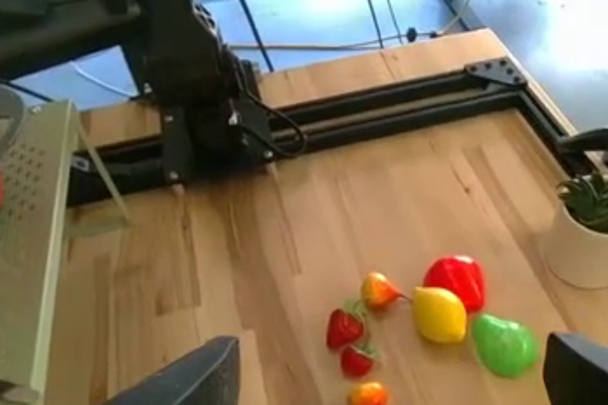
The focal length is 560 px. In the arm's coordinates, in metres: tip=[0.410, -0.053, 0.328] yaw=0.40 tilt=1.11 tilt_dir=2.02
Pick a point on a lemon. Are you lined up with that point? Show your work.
Lemon: at (436, 313)
Going straight down, the gripper lands: below the image
Gap right in the image ≈ 0.031 m
Gap up in the image ≈ 0.226 m
Image right, in the arm's axes = (cos(yaw), sin(yaw)) = (cos(0.40), sin(0.40)) = (0.921, 0.389)
Image up, in the arm's axes = (-sin(yaw), cos(yaw)) = (-0.389, 0.921)
Move = gap right × image right + gap up × image up = 0.031 × (0.921, 0.389) + 0.226 × (-0.389, 0.921) = (-0.059, 0.220) m
New position = tip + move = (0.410, -0.053) + (-0.059, 0.220) = (0.351, 0.167) m
Distance to move = √((-0.059)² + 0.220²) = 0.228 m
Lined up (within 0.02 m)? 0.228 ≥ 0.02, so no
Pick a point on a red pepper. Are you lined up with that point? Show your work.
Red pepper: at (456, 278)
Going straight down, the gripper lands: below the image
Gap right in the image ≈ 0.052 m
Gap up in the image ≈ 0.267 m
Image right, in the arm's axes = (cos(yaw), sin(yaw)) = (cos(0.40), sin(0.40)) = (0.921, 0.389)
Image up, in the arm's axes = (-sin(yaw), cos(yaw)) = (-0.389, 0.921)
Move = gap right × image right + gap up × image up = 0.052 × (0.921, 0.389) + 0.267 × (-0.389, 0.921) = (-0.056, 0.266) m
New position = tip + move = (0.410, -0.053) + (-0.056, 0.266) = (0.354, 0.213) m
Distance to move = √((-0.056)² + 0.266²) = 0.272 m
Lined up (within 0.02 m)? 0.272 ≥ 0.02, so no
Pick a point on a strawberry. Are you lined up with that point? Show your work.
Strawberry: at (344, 327)
Going straight down, the gripper lands: below the image
Gap right in the image ≈ -0.047 m
Gap up in the image ≈ 0.221 m
Image right, in the arm's axes = (cos(yaw), sin(yaw)) = (cos(0.40), sin(0.40)) = (0.921, 0.389)
Image up, in the arm's axes = (-sin(yaw), cos(yaw)) = (-0.389, 0.921)
Move = gap right × image right + gap up × image up = -0.047 × (0.921, 0.389) + 0.221 × (-0.389, 0.921) = (-0.129, 0.185) m
New position = tip + move = (0.410, -0.053) + (-0.129, 0.185) = (0.281, 0.132) m
Distance to move = √((-0.129)² + 0.185²) = 0.226 m
Lined up (within 0.02 m)? 0.226 ≥ 0.02, so no
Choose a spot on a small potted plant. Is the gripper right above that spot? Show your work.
Small potted plant: at (596, 230)
Going straight down, the gripper lands: below the image
Gap right in the image ≈ 0.173 m
Gap up in the image ≈ 0.284 m
Image right, in the arm's axes = (cos(yaw), sin(yaw)) = (cos(0.40), sin(0.40)) = (0.921, 0.389)
Image up, in the arm's axes = (-sin(yaw), cos(yaw)) = (-0.389, 0.921)
Move = gap right × image right + gap up × image up = 0.173 × (0.921, 0.389) + 0.284 × (-0.389, 0.921) = (0.049, 0.329) m
New position = tip + move = (0.410, -0.053) + (0.049, 0.329) = (0.459, 0.276) m
Distance to move = √(0.049² + 0.329²) = 0.333 m
Lined up (within 0.02 m)? 0.333 ≥ 0.02, so no
